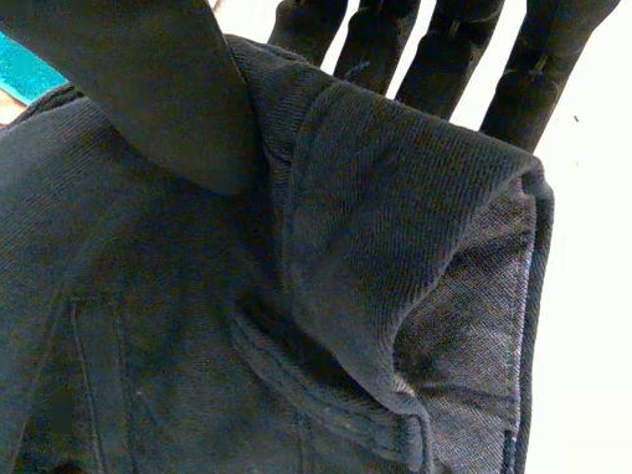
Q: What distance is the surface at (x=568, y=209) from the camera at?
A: The estimated depth of the surface at (x=568, y=209) from the camera is 59.4 centimeters.
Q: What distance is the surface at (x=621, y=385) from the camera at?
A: The estimated depth of the surface at (x=621, y=385) from the camera is 58.6 centimeters.
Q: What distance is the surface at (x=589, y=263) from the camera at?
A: The estimated depth of the surface at (x=589, y=263) from the camera is 59.2 centimeters.
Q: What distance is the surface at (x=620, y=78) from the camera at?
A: The estimated depth of the surface at (x=620, y=78) from the camera is 52.8 centimeters.
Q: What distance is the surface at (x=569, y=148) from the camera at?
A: The estimated depth of the surface at (x=569, y=148) from the camera is 57.8 centimeters.
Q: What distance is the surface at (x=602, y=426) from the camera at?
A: The estimated depth of the surface at (x=602, y=426) from the camera is 59.9 centimeters.
